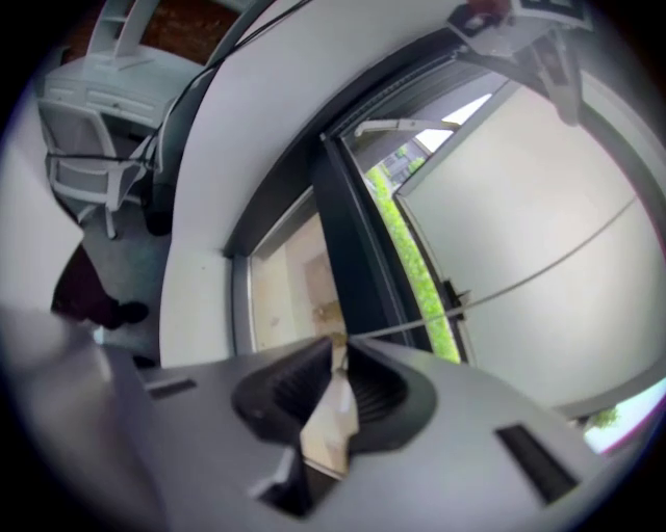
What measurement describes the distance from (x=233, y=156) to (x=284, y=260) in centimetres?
60.3

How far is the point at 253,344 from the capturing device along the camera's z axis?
1.893 ft

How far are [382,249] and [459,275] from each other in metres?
0.33

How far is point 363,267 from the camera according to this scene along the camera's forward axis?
0.20 m

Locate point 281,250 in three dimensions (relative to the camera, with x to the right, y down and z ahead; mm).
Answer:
(-305, -62, 846)

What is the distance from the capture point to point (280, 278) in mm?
880

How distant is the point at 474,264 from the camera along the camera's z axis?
0.33 m

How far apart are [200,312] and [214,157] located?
1.911ft

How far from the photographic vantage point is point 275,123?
295 mm

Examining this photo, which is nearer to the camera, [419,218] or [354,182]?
[354,182]

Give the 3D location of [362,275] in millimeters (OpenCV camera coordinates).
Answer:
(34, 18, 197)

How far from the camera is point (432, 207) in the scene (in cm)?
43.6

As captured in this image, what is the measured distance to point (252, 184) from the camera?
1.439 feet

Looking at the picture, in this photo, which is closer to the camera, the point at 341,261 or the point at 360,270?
the point at 360,270

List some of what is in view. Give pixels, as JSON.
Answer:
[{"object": "thin pull cord", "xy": [510, 289]}]

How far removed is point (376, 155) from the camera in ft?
1.45

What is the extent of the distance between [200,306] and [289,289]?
47.5cm

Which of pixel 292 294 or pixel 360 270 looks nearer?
pixel 360 270
